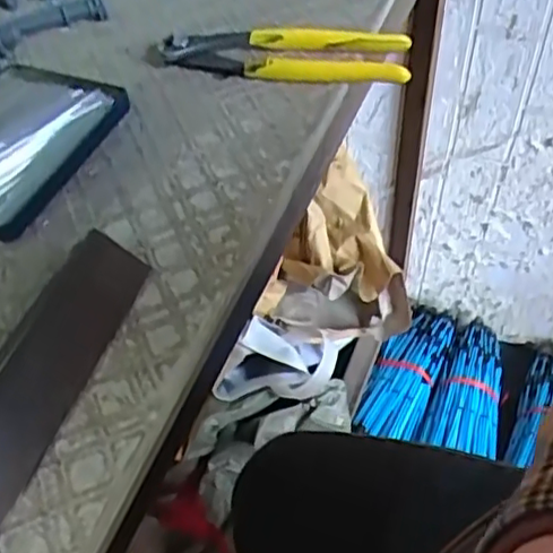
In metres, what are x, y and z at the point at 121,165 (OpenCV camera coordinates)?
(-0.092, -0.066, 0.411)

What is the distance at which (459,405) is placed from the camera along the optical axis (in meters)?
1.028

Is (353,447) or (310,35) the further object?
(353,447)

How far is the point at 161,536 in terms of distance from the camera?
89.6cm

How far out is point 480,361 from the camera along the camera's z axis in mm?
1101

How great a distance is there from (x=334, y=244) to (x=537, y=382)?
41.5 centimetres

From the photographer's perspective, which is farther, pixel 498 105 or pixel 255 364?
pixel 255 364

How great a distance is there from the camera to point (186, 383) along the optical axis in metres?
0.314

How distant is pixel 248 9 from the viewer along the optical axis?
514mm

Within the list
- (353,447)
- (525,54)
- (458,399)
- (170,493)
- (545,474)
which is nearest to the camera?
(545,474)

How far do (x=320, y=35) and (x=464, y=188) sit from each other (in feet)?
1.910

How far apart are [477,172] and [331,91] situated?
56.8 centimetres

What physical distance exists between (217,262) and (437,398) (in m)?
0.777

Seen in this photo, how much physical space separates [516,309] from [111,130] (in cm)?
87.6

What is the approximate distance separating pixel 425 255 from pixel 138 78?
75.1 cm

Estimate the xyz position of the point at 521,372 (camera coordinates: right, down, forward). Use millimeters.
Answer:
(442, 173, 1199)

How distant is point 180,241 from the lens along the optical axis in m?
0.369

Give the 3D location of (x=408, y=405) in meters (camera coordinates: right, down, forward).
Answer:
(0.205, 0.200, 1.039)

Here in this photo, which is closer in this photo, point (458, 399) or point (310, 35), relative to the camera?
point (310, 35)

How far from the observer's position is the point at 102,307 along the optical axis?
33.6 cm

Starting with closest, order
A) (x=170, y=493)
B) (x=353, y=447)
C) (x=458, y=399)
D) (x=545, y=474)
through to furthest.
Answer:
(x=545, y=474)
(x=353, y=447)
(x=170, y=493)
(x=458, y=399)

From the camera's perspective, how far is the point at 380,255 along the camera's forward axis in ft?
2.949

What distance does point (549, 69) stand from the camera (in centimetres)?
79.1
